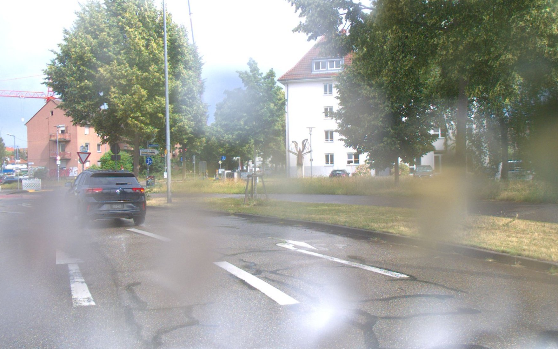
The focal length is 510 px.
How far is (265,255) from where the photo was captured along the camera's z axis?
30.6ft

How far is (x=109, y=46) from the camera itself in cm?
2501

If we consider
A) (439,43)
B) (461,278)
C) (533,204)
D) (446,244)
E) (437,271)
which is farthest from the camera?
(533,204)

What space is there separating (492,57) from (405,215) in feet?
19.0

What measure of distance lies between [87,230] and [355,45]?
8.82 metres

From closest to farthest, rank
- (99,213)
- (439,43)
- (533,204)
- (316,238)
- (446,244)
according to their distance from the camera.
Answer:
(446,244)
(439,43)
(316,238)
(99,213)
(533,204)

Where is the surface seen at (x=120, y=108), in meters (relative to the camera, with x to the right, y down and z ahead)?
(-7.56, -2.98, 24.40)

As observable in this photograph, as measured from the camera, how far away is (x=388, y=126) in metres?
25.7

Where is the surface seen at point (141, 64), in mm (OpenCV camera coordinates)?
(-6790, -5140, 25224)

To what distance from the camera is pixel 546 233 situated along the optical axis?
10.8m

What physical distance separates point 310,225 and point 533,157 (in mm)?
21196

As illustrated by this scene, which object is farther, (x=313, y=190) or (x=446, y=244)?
(x=313, y=190)

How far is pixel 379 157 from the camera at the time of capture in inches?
1032

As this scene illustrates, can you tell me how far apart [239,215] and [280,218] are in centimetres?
246

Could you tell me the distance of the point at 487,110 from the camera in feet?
82.1

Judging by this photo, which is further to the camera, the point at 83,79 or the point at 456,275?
the point at 83,79

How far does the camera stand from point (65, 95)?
2780 cm

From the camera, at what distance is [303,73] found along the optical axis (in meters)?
63.0

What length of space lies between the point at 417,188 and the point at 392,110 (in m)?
3.80

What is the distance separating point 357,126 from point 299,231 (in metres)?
13.2

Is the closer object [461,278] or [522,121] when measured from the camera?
[461,278]

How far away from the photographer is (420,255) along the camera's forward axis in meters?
9.13

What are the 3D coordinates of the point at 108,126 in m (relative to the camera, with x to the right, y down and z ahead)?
(-10.11, -2.72, 30.43)
